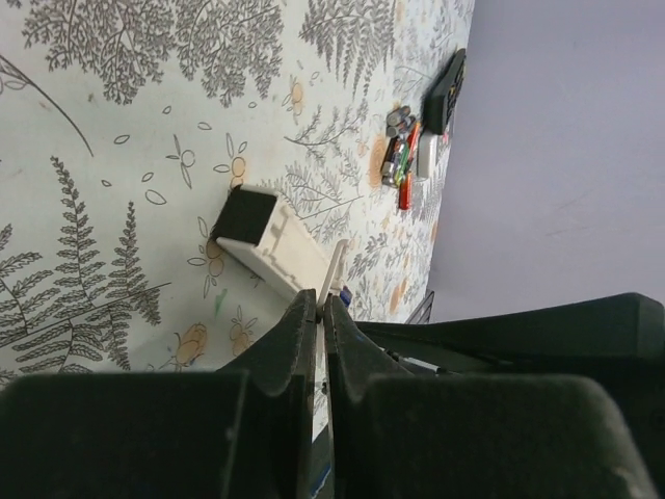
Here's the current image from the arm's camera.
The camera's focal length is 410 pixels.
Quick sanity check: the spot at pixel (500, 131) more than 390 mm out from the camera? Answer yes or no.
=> Yes
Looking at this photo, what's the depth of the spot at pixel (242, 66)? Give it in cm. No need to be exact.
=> 17 cm
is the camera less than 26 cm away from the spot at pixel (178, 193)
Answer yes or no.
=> Yes
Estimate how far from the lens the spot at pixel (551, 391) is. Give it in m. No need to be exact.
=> 0.03 m
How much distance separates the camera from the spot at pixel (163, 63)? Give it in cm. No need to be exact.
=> 14 cm
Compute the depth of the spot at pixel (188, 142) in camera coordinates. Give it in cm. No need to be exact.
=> 15 cm
